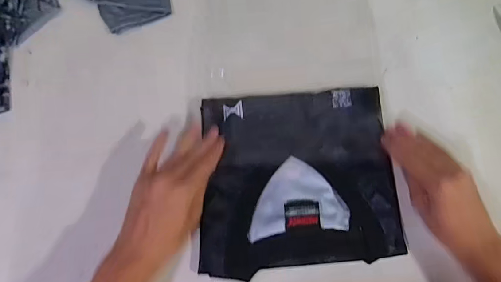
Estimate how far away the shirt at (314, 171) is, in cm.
42.1
